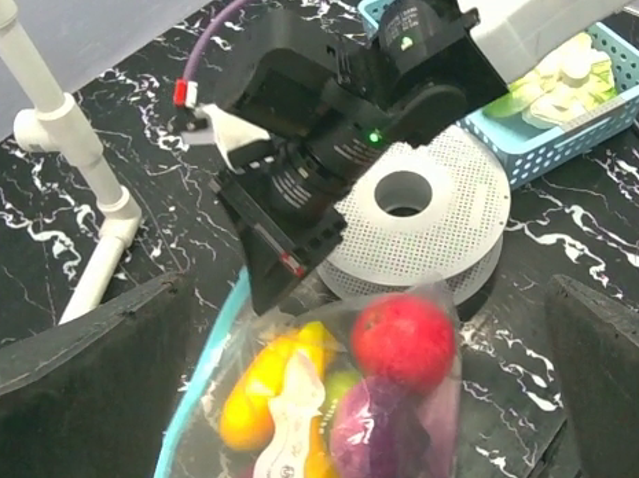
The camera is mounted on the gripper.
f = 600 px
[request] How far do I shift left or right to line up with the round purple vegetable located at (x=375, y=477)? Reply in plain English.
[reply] Roughly 0.003 meters right for the round purple vegetable located at (x=375, y=477).
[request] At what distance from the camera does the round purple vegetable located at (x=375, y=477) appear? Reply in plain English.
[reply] The camera is 0.396 meters from the round purple vegetable located at (x=375, y=477).
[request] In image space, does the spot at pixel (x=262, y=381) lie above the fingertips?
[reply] No.
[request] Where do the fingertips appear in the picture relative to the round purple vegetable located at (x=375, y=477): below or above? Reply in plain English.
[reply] The fingertips appear above the round purple vegetable located at (x=375, y=477) in the picture.
